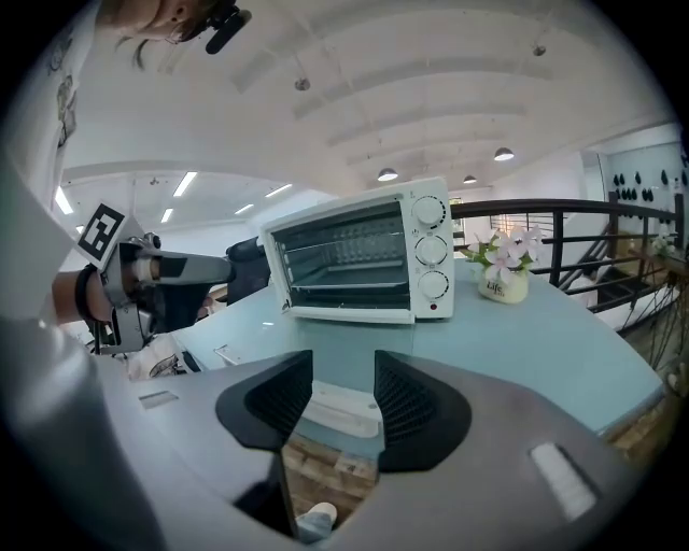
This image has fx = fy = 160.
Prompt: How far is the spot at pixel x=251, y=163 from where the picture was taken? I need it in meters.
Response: The estimated depth of the spot at pixel x=251, y=163 from the camera is 2.140 m.

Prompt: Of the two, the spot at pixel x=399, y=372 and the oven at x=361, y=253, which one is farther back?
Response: Of the spot at pixel x=399, y=372 and the oven at x=361, y=253, the one with the larger depth is the oven at x=361, y=253.

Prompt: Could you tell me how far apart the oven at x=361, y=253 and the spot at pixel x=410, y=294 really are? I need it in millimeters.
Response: The direct distance between the oven at x=361, y=253 and the spot at pixel x=410, y=294 works out to 304 mm.

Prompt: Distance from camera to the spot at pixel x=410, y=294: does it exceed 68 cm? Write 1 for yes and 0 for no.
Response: 0

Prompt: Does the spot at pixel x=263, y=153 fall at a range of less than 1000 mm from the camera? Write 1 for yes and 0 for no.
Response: 0

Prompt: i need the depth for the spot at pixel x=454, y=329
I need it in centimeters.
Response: The spot at pixel x=454, y=329 has a depth from the camera of 26.6 cm.

